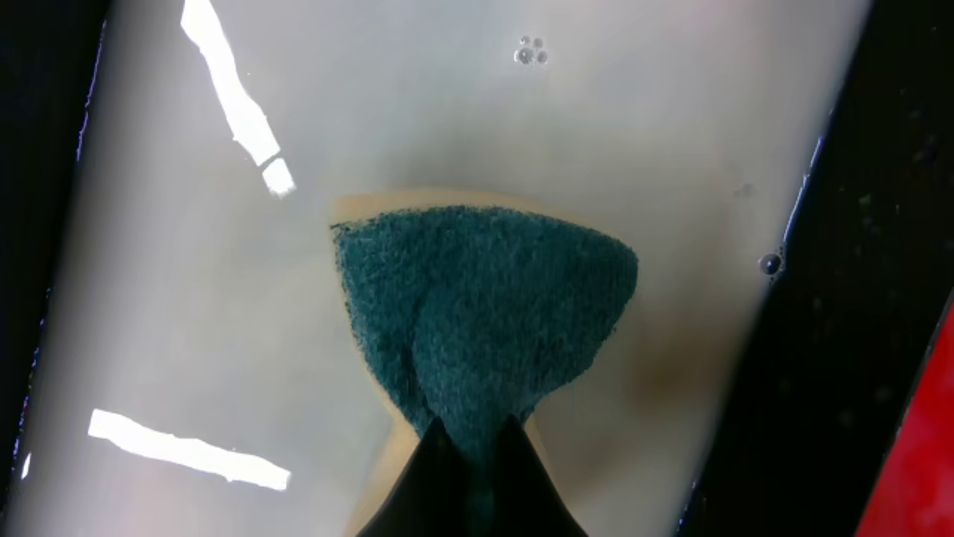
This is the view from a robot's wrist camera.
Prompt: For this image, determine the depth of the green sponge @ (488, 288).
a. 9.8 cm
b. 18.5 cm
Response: a

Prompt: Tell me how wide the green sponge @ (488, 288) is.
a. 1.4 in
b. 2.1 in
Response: b

